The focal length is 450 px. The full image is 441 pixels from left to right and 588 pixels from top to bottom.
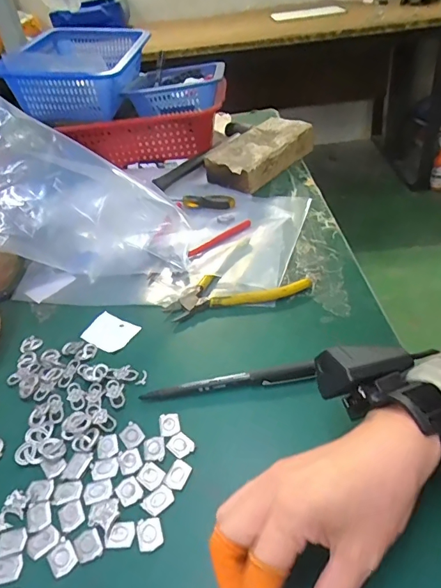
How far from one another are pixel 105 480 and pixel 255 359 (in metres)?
0.162

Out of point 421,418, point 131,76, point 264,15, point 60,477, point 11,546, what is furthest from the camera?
point 264,15

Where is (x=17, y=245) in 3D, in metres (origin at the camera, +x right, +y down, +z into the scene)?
(-0.219, -0.052, 0.485)

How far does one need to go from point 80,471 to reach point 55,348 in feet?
0.474

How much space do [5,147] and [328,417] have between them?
400mm

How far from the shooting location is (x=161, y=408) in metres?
0.375

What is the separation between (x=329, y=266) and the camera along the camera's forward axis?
50.1 centimetres

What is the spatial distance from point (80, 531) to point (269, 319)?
23.9 centimetres

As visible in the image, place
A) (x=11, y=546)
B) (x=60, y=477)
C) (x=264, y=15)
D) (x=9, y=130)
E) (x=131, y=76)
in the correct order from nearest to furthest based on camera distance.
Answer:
1. (x=11, y=546)
2. (x=60, y=477)
3. (x=9, y=130)
4. (x=131, y=76)
5. (x=264, y=15)

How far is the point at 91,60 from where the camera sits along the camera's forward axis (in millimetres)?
829

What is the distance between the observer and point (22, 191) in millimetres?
450

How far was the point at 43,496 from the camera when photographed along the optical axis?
33.1cm

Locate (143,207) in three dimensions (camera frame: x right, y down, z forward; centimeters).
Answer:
(-10.4, -11.8, 60.4)

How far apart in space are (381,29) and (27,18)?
1520 millimetres

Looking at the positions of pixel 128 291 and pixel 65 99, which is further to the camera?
pixel 65 99

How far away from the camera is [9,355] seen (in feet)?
1.482

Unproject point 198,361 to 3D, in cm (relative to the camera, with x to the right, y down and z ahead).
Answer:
(-2.0, 6.3, 41.9)

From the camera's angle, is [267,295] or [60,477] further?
[267,295]

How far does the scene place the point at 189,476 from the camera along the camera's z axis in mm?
329

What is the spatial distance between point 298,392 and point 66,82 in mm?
560

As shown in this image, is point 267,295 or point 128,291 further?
point 128,291

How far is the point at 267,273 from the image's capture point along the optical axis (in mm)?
509

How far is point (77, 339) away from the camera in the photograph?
1.499 feet
